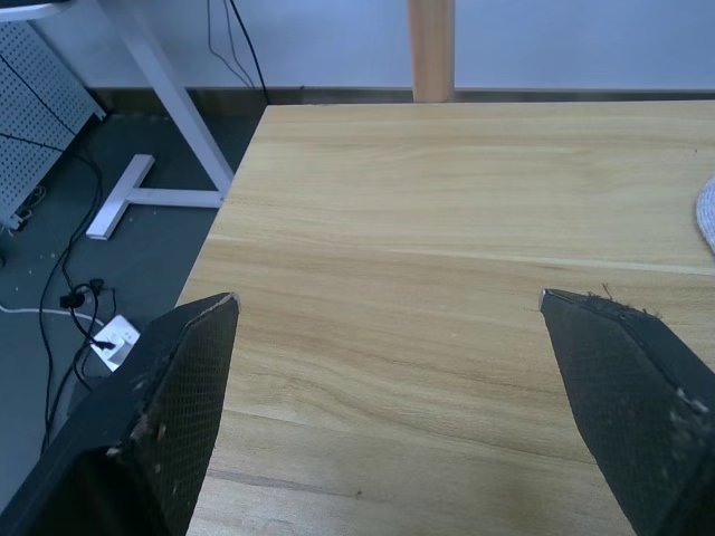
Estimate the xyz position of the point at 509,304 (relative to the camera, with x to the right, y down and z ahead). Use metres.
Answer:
(0.064, 0.016, 0.178)

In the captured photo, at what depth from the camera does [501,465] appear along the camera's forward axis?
14.5 centimetres

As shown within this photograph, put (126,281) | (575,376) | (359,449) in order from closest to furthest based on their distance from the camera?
(575,376) < (359,449) < (126,281)

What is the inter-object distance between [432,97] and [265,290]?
5.64 inches

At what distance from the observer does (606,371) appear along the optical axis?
0.254ft

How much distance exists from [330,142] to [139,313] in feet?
2.968

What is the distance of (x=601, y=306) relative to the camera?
8.3 cm

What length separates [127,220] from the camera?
3.813 feet

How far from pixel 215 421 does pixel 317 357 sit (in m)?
0.092

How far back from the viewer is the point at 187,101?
86.6 cm

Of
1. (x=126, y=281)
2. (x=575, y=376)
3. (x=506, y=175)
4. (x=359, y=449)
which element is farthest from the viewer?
(x=126, y=281)

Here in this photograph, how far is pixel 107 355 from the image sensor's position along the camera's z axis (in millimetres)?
898

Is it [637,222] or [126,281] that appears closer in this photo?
[637,222]

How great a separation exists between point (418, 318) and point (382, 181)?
8.2 cm

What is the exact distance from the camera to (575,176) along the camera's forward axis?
20.9 cm

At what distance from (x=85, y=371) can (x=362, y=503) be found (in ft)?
3.231

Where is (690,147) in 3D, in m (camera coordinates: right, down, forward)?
(0.160, -0.056, 0.204)

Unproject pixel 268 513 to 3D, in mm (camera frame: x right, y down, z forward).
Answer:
(-29, 85, 149)

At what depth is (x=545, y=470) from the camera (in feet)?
0.465

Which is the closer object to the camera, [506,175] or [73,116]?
[506,175]

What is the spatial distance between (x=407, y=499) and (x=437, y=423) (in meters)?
0.027

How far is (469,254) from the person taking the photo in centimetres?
19.5

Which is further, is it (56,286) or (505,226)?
(56,286)
